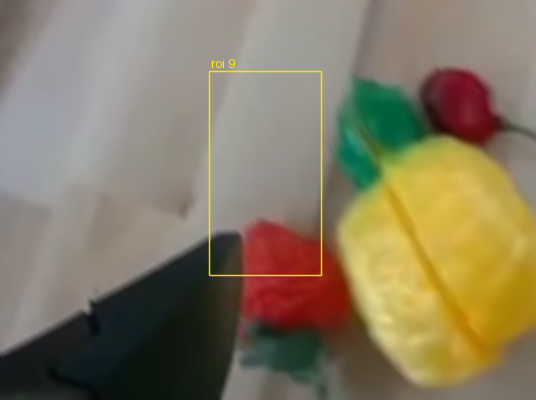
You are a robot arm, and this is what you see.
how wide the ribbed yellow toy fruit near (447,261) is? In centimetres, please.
Roughly 4.6 cm
